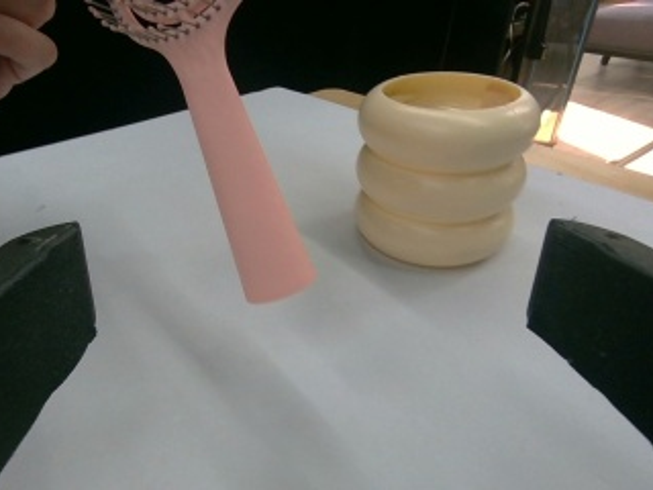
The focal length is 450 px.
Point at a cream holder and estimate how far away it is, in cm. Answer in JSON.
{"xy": [449, 123], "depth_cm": 22.8}
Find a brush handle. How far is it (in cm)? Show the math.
Position in the image: (211, 86)
Edge pixels: (184, 51), (284, 294)
Apparent size = sqrt((284 - 184)^2 + (294 - 51)^2) = 263 px
True size: about 10.1 cm
Depth = focal length * true size / apparent size = 450 * 10.1 / 263 = 17.3 cm
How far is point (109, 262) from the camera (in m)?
0.31
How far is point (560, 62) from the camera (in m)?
1.65
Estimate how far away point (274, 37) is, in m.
0.95
